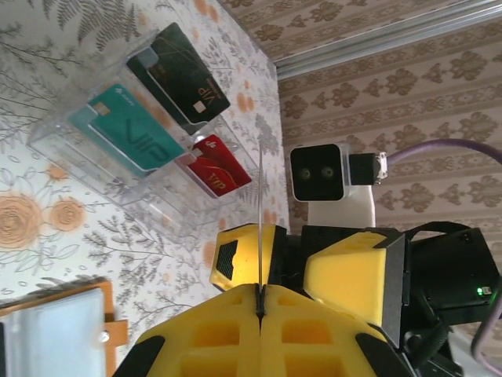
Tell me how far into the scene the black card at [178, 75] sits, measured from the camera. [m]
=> 0.27 meters.
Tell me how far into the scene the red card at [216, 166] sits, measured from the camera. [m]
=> 0.34 meters.
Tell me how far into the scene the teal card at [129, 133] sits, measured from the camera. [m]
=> 0.27 meters.
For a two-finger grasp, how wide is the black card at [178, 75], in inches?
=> 2 inches.
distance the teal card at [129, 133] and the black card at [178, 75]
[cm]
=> 7 centimeters.
